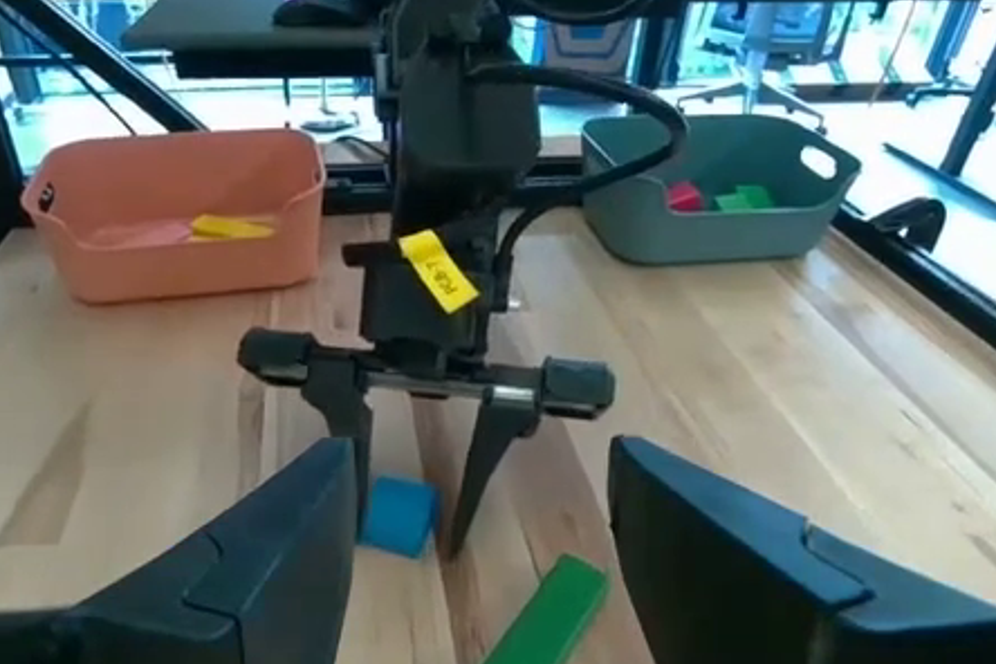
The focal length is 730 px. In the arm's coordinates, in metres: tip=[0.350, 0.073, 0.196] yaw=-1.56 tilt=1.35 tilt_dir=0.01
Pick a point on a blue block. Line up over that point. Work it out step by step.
Blue block: at (400, 514)
Where the gripper would land: below the picture
Error right in the picture ~ -0.020 m
Error up in the picture ~ 0.166 m
Picture right, in the arm's axes = (cos(yaw), sin(yaw)) = (cos(-1.56), sin(-1.56)) = (0.011, -1.000)
Picture up, in the arm's axes = (-sin(yaw), cos(yaw)) = (1.000, 0.011)
Move = error right * picture right + error up * picture up = -0.020 * (0.011, -1.000) + 0.166 * (1.000, 0.011) = (0.166, 0.022) m
Goal = tip + move = (0.350, 0.073) + (0.166, 0.022) = (0.516, 0.095) m
Distance to move = sqrt(0.166**2 + 0.022**2) = 0.167 m
Lined up to begin with (within 0.02 m)? 0.167 >= 0.02, so no
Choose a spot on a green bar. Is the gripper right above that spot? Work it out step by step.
Green bar: at (526, 662)
Where the gripper would land: below the picture
Error right in the picture ~ 0.032 m
Error up in the picture ~ 0.092 m
Picture right, in the arm's axes = (cos(yaw), sin(yaw)) = (cos(-1.56), sin(-1.56)) = (0.011, -1.000)
Picture up, in the arm's axes = (-sin(yaw), cos(yaw)) = (1.000, 0.011)
Move = error right * picture right + error up * picture up = 0.032 * (0.011, -1.000) + 0.092 * (1.000, 0.011) = (0.092, -0.031) m
Goal = tip + move = (0.350, 0.073) + (0.092, -0.031) = (0.442, 0.042) m
Distance to move = sqrt(0.092**2 + (-0.031)**2) = 0.097 m
Lined up (within 0.02 m)? 0.097 >= 0.02, so no
